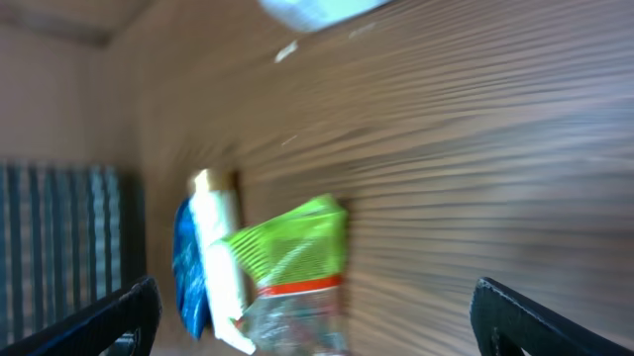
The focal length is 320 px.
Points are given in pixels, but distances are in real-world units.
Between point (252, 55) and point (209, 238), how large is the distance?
0.212m

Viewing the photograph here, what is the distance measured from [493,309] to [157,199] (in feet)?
1.850

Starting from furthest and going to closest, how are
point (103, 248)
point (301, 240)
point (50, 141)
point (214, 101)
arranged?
point (50, 141), point (103, 248), point (214, 101), point (301, 240)

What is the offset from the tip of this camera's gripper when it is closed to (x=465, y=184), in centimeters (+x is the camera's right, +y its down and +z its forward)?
(10.0, -2.9, 11.7)

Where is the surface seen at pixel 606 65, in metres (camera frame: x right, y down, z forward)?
(0.150, -0.057, 0.163)

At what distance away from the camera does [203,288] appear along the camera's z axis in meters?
0.413

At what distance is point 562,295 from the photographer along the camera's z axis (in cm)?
17.8

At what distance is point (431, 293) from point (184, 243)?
314mm

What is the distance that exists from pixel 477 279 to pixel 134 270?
580 mm

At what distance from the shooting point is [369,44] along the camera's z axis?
0.850 ft

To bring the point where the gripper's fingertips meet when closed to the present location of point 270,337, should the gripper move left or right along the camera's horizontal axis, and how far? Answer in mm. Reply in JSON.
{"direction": "left", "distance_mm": 37}

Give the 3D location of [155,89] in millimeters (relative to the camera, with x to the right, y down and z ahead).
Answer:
(-273, -149, 548)

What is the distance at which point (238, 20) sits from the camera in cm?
37.9

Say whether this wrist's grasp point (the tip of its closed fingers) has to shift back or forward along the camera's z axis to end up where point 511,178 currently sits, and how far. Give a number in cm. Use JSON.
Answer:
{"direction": "forward", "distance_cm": 9.8}

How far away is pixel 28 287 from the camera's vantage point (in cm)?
45.4

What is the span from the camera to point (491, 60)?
0.653 feet

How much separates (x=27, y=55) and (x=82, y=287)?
2.005 ft

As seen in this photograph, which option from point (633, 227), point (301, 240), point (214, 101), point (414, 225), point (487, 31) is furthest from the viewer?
point (214, 101)

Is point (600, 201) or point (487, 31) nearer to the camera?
point (600, 201)

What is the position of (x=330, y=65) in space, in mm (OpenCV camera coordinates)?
(14, -99, 286)

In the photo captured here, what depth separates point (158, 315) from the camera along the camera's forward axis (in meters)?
0.096

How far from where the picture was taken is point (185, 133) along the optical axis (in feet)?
1.550

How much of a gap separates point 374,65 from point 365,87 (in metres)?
0.018

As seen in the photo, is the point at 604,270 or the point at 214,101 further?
the point at 214,101

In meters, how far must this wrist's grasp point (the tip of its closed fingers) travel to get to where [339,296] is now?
0.200

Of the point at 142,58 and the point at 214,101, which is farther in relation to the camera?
the point at 142,58

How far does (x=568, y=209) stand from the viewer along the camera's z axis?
0.574 ft
